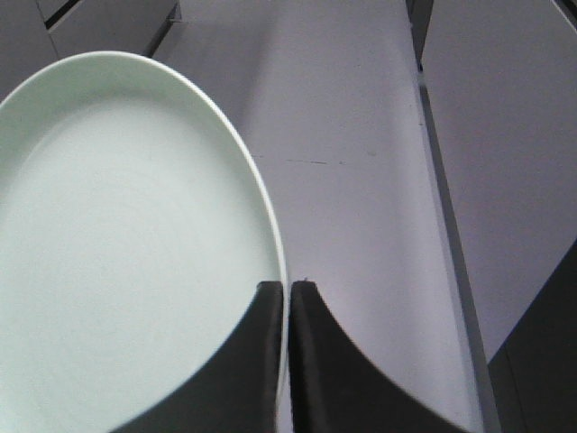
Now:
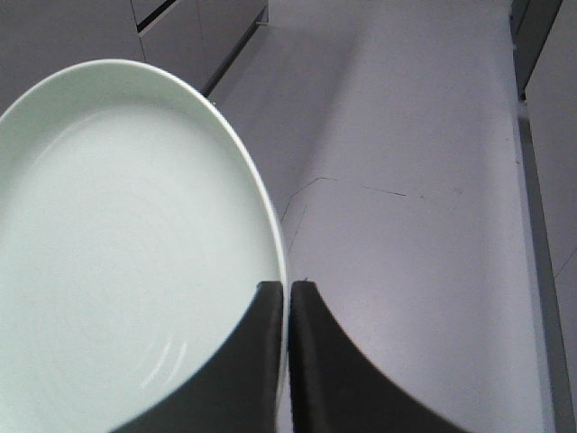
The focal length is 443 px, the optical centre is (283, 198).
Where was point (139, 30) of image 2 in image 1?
[47, 27]
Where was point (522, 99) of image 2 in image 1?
[420, 70]
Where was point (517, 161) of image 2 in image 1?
[420, 123]
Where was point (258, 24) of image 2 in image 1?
[172, 21]
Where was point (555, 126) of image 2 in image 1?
[445, 86]
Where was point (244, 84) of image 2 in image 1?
hidden
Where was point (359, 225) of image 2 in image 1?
[286, 194]
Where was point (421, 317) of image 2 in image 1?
[348, 264]
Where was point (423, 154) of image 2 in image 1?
[338, 126]
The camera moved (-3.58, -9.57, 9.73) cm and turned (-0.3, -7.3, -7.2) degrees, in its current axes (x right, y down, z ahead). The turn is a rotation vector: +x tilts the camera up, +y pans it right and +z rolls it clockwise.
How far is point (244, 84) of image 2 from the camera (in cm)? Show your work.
Same point in image 1: hidden, so can't triangulate
Depth by eye ≈ 200.9 cm
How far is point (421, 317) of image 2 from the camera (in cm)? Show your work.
Same point in image 1: (348, 264)
Lens distortion: small
With the camera's turn undone = (348, 264) rotated by (0.3, 7.3, 7.2) degrees = (398, 275)
Disparity in y = 275 − 317 = -42 px
Pixels from centre = 275 − 198 = 77 px
Depth = (focal length × move down − pixels from centre × move ahead) / disparity = (443 × (-9.57) − 77 × 9.73) / (-42) = (-4239.51 − 749.21) / (-42) = -4988.72 / (-42) = 118.8 cm
